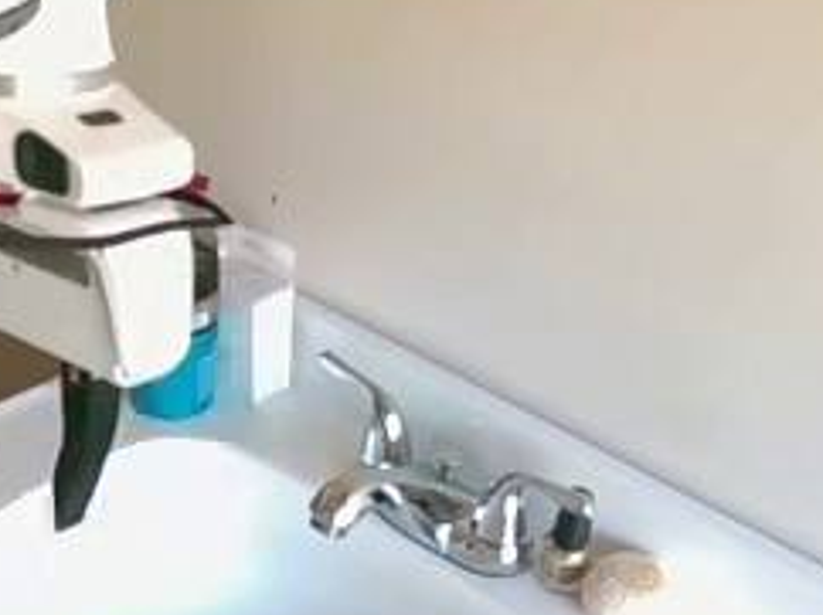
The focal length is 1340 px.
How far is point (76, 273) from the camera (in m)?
0.582
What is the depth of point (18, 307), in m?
0.613
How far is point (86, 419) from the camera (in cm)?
62.1
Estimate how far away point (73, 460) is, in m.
0.631
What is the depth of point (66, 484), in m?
0.639
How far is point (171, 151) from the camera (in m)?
0.567
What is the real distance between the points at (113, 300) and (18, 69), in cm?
10.3
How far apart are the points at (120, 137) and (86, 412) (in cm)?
13.0
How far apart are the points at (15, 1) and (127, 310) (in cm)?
12.9
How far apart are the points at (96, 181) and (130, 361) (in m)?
0.079
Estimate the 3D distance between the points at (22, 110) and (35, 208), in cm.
4.1
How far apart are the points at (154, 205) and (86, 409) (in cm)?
10.4
